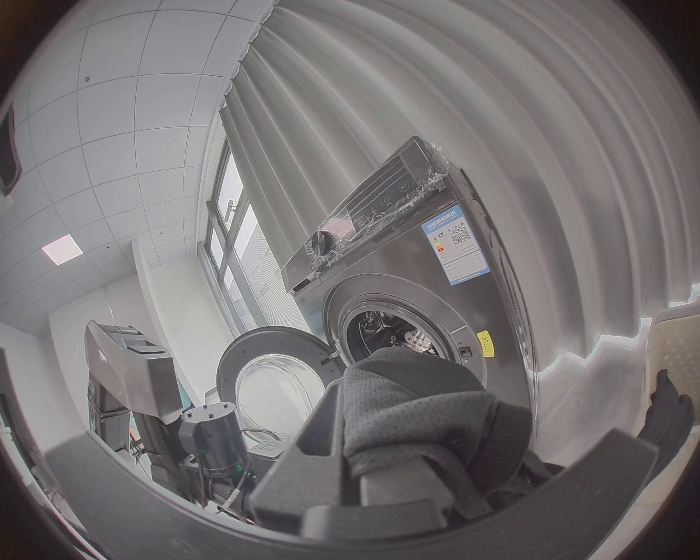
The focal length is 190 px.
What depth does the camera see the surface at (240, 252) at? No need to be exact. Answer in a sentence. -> The camera sees the surface at (240, 252) at a depth of 248 centimetres.
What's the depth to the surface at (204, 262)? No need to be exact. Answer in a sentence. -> The image puts the surface at (204, 262) at a depth of 333 centimetres.
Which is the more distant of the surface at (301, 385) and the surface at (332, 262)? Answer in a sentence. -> Seen from the camera, of the surface at (301, 385) and the surface at (332, 262) the further one is the surface at (301, 385).
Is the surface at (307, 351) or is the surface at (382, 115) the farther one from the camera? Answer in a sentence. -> From the camera's viewpoint, the farther of the surface at (307, 351) and the surface at (382, 115) is the surface at (382, 115).
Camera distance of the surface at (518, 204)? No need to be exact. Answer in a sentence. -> From the viewpoint of this photo, the surface at (518, 204) is 50 centimetres away.
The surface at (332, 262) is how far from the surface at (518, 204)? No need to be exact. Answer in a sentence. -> A straight line from the surface at (518, 204) to the surface at (332, 262) would be 65 centimetres long.
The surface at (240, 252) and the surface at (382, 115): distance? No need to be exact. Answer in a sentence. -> Measured point to point, the surface at (240, 252) and the surface at (382, 115) are 251 centimetres apart.
